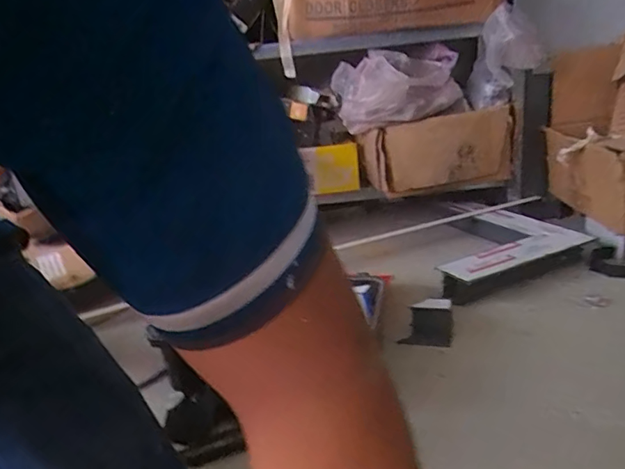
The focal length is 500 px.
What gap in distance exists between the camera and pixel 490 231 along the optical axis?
46.14 inches

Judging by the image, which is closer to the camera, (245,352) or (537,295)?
(245,352)

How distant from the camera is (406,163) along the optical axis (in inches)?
42.39

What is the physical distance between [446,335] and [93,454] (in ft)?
1.843

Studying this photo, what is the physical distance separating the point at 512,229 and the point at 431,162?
0.245 m

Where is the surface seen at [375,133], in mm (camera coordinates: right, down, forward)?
(141, -226, 1115)

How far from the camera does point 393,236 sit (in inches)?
48.95

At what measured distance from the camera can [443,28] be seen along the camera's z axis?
1.062 meters

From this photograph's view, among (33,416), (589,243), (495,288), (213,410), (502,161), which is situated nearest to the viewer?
(33,416)

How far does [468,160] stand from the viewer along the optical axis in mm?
1131

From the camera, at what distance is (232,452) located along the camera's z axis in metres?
0.604

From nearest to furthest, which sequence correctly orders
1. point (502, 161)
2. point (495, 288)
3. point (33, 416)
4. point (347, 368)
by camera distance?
point (347, 368) → point (33, 416) → point (495, 288) → point (502, 161)

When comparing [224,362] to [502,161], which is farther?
[502,161]

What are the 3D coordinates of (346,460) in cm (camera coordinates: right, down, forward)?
(1.5, 9.9, 21.7)

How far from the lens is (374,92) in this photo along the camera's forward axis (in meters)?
1.040

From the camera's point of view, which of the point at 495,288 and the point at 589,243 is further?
the point at 589,243

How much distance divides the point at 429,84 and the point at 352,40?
0.675ft

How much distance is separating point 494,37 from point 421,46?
0.163m

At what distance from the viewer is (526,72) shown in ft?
3.804

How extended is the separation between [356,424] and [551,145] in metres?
1.048

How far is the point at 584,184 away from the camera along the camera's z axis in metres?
1.052

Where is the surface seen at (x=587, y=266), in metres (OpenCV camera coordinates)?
(0.555, 0.064, 1.001)
